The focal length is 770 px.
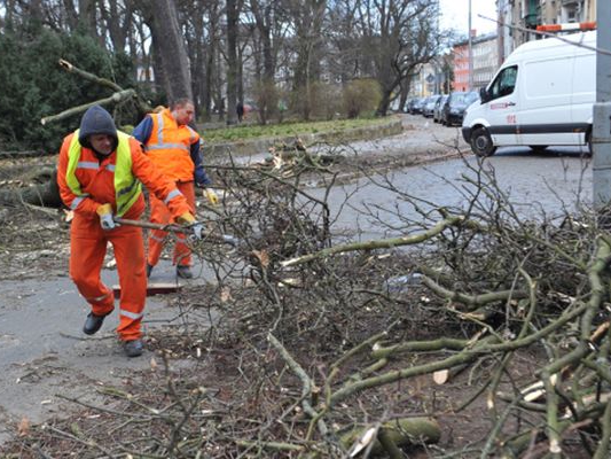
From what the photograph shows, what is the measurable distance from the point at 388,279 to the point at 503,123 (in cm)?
1319

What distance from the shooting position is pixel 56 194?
1070 cm

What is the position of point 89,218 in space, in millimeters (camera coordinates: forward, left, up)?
(5037, 1408, 71)

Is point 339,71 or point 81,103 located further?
point 339,71

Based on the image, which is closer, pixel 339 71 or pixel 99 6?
pixel 99 6

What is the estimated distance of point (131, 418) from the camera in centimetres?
348

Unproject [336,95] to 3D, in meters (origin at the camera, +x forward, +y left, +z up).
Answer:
(31.62, -1.26, 5.45)

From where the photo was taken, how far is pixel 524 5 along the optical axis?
11607 mm

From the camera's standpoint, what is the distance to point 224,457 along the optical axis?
10.1 feet

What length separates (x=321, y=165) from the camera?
5.81m

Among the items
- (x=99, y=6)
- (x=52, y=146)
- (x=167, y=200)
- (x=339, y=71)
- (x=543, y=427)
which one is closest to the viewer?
(x=543, y=427)

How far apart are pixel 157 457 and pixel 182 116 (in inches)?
185

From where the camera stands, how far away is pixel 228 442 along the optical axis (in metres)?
3.16

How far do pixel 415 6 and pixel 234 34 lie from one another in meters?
19.4

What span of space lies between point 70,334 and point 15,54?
1350cm

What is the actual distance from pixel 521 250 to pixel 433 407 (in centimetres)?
146

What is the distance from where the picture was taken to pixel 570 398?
9.59ft

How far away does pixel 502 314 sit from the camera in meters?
4.39

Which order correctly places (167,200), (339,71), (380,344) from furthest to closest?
(339,71), (167,200), (380,344)

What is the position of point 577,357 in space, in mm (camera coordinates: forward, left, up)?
(2962, -1033, -486)

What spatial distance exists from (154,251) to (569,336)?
444cm

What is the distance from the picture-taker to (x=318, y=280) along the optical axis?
14.7ft

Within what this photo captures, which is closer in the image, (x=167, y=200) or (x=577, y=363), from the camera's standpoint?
(x=577, y=363)
